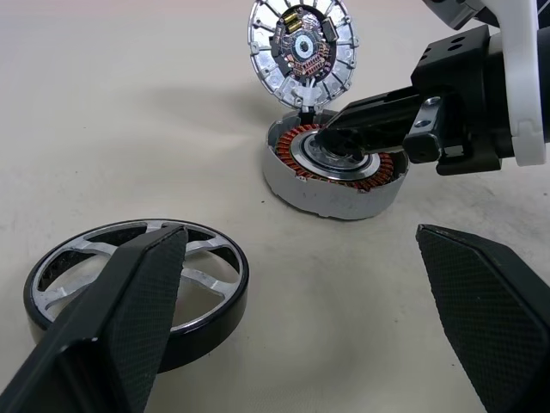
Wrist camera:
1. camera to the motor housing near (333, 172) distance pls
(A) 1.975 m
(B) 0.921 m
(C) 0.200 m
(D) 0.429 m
(C)
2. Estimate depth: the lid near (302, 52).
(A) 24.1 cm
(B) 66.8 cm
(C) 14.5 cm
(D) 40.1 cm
(A)
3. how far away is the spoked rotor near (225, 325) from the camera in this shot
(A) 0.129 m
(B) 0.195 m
(A)
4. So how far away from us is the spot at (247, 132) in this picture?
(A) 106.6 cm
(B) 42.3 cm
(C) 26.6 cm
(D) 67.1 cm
(C)
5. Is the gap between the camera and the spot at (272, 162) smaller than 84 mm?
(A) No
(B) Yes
(A)
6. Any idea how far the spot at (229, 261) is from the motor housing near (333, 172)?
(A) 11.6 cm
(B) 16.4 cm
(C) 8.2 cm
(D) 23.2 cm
(C)
